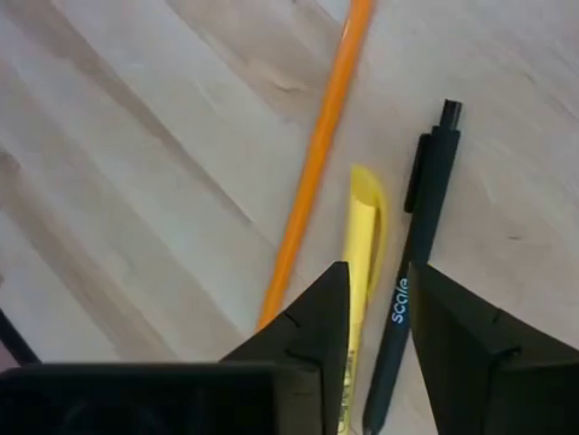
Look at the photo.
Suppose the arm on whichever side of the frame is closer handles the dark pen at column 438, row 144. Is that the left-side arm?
no
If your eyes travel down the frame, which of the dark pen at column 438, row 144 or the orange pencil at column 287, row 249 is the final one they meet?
the orange pencil
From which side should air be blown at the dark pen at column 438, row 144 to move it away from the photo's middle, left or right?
left
